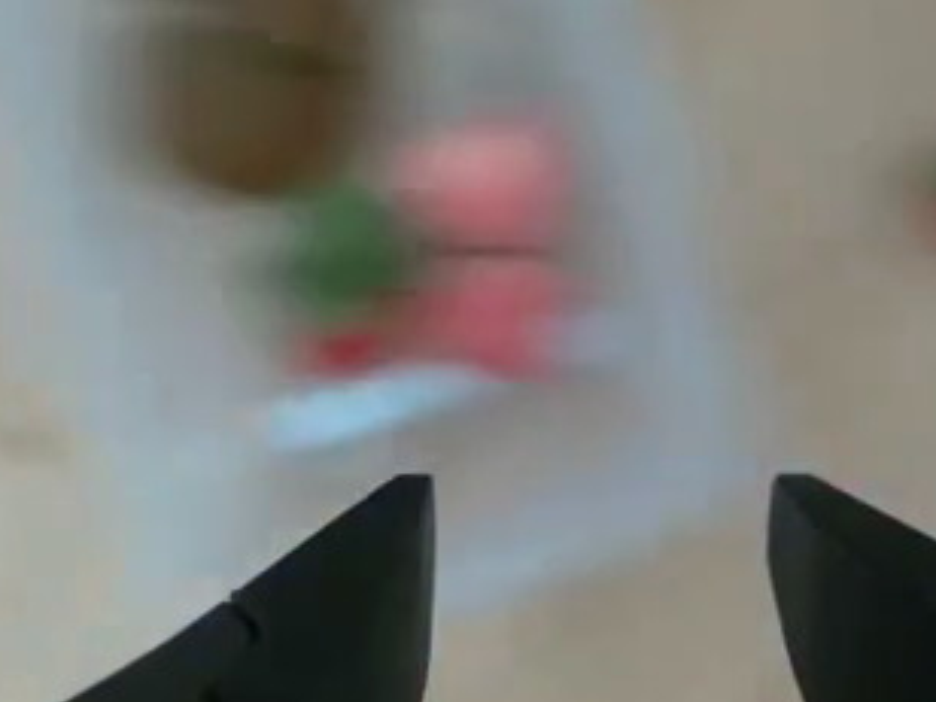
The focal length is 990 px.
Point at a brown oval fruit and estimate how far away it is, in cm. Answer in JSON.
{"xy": [253, 16], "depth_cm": 18.8}
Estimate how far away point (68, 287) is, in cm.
23.7
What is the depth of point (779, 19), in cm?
23.5
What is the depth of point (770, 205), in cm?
23.9
